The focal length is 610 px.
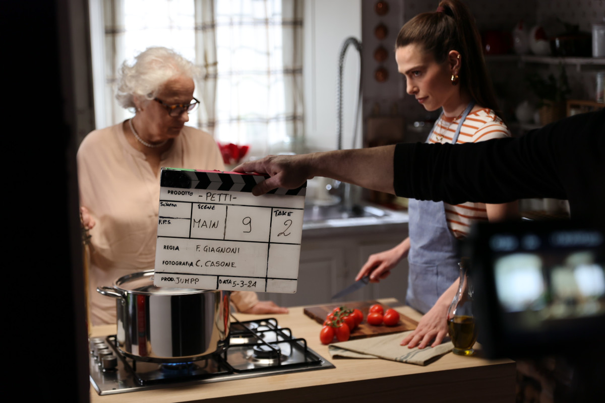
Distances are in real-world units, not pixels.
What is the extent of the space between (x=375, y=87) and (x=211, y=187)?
2628 mm

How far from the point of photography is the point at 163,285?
1.21m

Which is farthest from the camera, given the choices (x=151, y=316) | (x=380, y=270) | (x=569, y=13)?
(x=569, y=13)

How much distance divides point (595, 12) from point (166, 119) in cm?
229

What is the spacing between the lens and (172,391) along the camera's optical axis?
125 cm

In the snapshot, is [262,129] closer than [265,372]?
No

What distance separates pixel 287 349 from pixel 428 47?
2.86 feet

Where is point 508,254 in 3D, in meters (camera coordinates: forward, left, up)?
(0.55, -0.19, -0.05)

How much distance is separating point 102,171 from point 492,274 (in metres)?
1.72

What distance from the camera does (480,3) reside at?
3691 mm

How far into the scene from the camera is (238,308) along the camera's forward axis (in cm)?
181

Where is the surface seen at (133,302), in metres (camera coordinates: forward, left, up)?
(1.28, 0.35, -0.21)

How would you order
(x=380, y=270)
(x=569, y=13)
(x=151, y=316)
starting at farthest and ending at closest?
1. (x=569, y=13)
2. (x=380, y=270)
3. (x=151, y=316)

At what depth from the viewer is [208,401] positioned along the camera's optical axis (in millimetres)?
1216

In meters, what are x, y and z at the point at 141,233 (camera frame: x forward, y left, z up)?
(2.03, 0.54, -0.11)

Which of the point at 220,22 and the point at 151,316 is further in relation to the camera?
the point at 220,22

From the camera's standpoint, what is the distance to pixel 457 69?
1645 mm

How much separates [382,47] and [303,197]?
2.62 meters

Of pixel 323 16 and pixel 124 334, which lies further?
pixel 323 16

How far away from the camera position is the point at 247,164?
1226mm

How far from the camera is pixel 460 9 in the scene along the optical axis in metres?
1.63

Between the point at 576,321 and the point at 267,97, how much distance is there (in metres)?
3.33

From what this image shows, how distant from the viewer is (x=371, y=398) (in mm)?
1304
